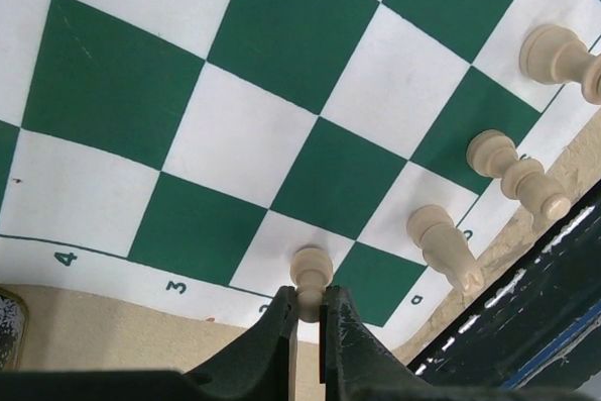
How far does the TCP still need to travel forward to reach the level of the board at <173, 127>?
2.5 cm.
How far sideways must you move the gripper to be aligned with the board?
4.2 cm to the left.
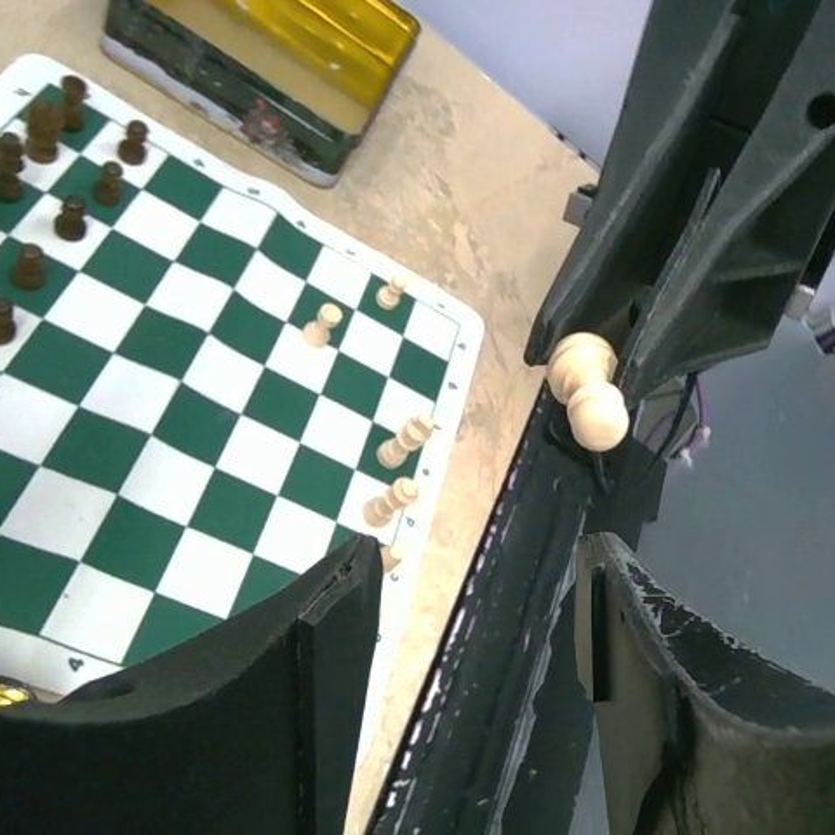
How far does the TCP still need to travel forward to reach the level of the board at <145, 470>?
16.1 cm.
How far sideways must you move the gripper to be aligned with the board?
19.0 cm to the left.
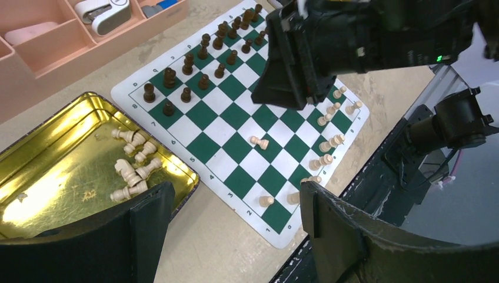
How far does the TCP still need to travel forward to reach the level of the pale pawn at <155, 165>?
11.7 cm.
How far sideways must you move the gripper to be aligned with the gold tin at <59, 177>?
22.3 cm to the left.
